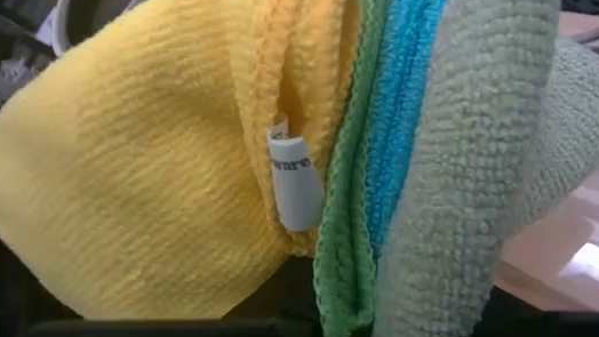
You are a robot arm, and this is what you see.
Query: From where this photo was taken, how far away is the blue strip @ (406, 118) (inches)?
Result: Maybe 2.8 inches.
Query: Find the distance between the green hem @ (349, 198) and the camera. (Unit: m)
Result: Looks like 0.077 meters.
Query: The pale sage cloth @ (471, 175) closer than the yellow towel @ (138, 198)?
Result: Yep.
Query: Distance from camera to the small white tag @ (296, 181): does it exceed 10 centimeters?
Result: Nope.
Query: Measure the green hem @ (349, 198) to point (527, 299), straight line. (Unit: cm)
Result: Somewhere around 15.7 centimeters.
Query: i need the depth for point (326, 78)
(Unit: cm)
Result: Its depth is about 7.3 centimeters.
